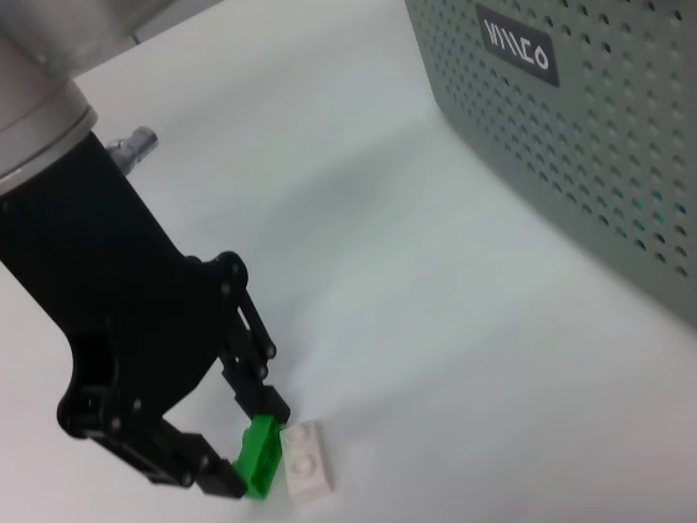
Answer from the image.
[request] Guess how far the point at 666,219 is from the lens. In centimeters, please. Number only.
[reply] 26.6
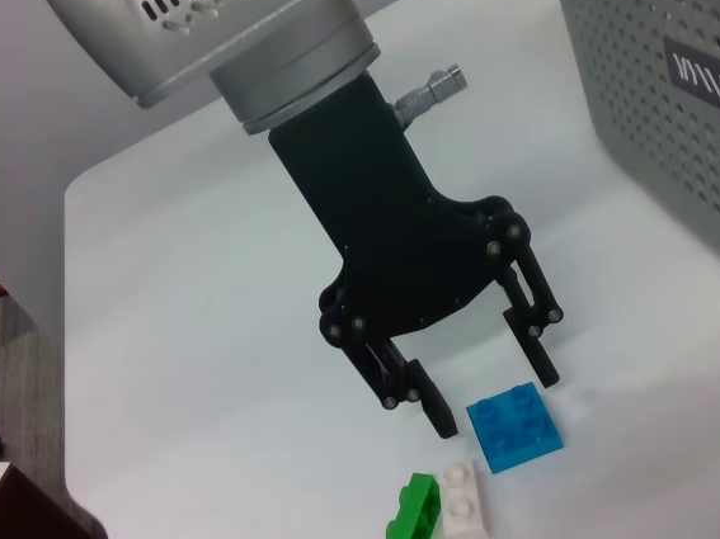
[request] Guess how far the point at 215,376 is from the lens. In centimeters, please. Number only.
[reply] 43.8
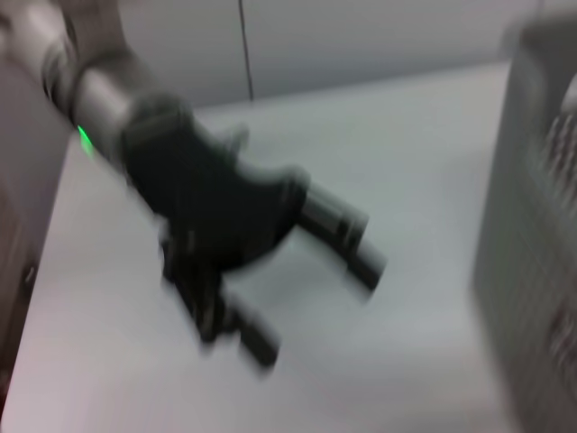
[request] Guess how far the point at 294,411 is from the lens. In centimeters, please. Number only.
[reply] 38.3
